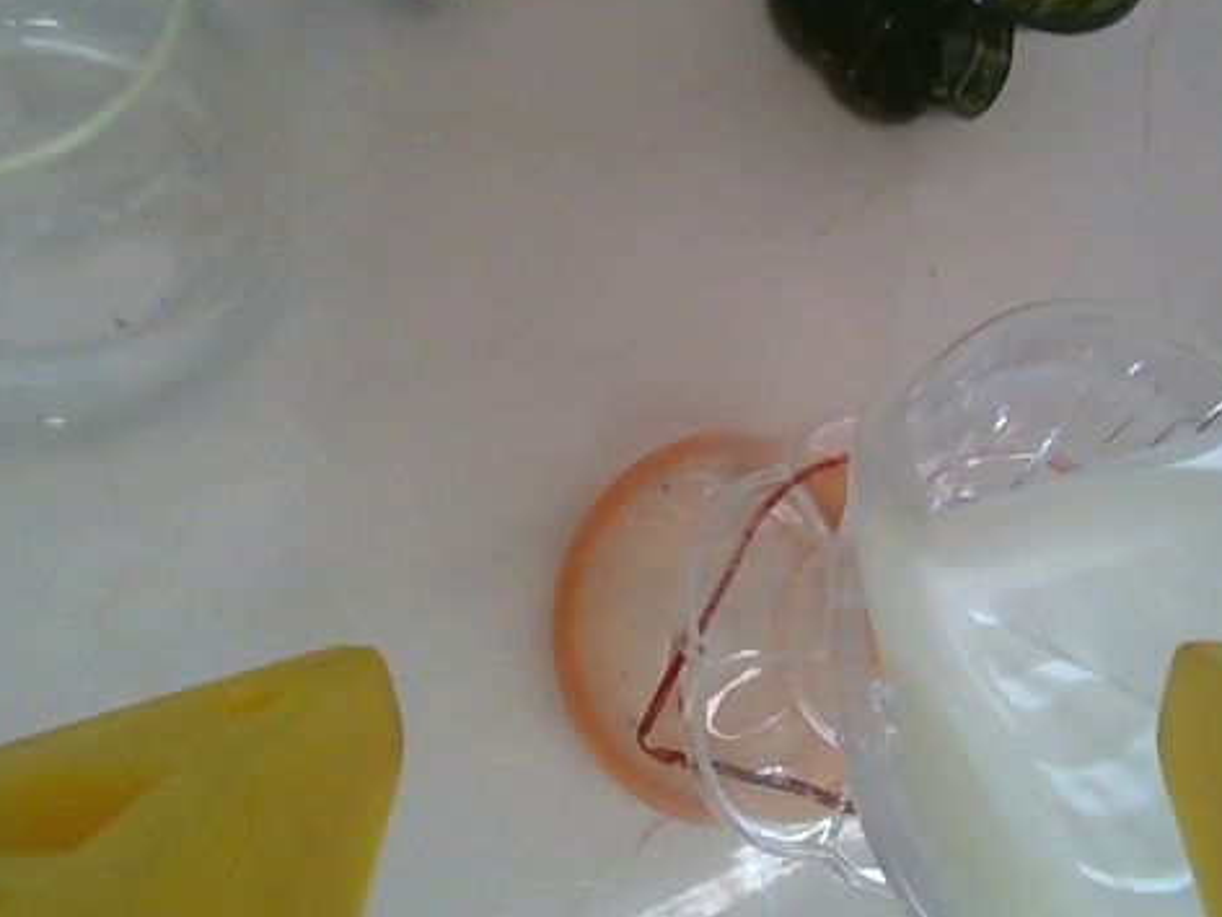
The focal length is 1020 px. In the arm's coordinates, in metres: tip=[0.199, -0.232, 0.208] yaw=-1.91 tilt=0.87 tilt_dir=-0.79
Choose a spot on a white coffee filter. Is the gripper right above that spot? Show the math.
White coffee filter: at (1150, 581)
Spot straight below the gripper: (436, 663)
Error right in the picture ~ 0.065 m
Error up in the picture ~ 0.011 m
Picture right, in the arm's axes = (cos(yaw), sin(yaw)) = (cos(-1.91), sin(-1.91)) = (-0.333, -0.943)
Picture up, in the arm's axes = (-sin(yaw), cos(yaw)) = (0.943, -0.333)
Move = error right * picture right + error up * picture up = 0.065 * (-0.333, -0.943) + 0.011 * (0.943, -0.333) = (-0.011, -0.065) m
Target = tip + move = (0.199, -0.232) + (-0.011, -0.065) = (0.188, -0.297) m
Distance to move = sqrt((-0.011)**2 + (-0.065)**2) = 0.066 m
Lined up (within 0.02 m)? 0.066 >= 0.02, so no
